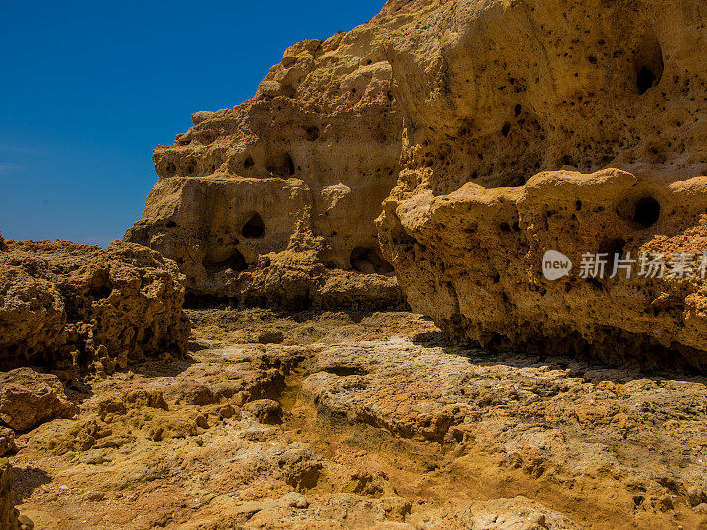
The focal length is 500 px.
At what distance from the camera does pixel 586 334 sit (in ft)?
23.4

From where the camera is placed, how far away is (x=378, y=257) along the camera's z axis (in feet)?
52.0

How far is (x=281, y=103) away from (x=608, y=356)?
13.0 m

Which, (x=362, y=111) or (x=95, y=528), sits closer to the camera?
(x=95, y=528)

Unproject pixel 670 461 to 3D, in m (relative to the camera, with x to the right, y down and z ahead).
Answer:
(2.88, 1.79, 4.46)

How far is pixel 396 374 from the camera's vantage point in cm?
747

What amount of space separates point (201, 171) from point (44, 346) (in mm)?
10972

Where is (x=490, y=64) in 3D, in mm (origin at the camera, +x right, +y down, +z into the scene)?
(2271, -3322, 8183)

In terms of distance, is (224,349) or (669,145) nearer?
(669,145)

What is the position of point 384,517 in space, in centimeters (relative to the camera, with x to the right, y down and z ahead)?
(24, 198, 390)

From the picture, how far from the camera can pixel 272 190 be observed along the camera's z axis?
1564cm

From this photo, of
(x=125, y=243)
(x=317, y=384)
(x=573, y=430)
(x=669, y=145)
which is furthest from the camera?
(x=125, y=243)

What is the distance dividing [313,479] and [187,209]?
12.3 metres

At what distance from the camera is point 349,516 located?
3830mm

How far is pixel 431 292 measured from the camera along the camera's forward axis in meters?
9.69

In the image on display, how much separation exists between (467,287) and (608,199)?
9.72 feet

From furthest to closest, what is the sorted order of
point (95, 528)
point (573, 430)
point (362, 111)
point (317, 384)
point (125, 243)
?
1. point (362, 111)
2. point (125, 243)
3. point (317, 384)
4. point (573, 430)
5. point (95, 528)

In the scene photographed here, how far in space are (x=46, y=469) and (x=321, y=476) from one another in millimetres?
2492

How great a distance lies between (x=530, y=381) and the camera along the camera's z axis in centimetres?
650

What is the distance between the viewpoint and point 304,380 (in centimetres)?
804

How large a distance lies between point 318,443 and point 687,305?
4.61 metres

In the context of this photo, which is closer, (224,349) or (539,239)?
(539,239)

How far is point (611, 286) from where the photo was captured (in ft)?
21.4
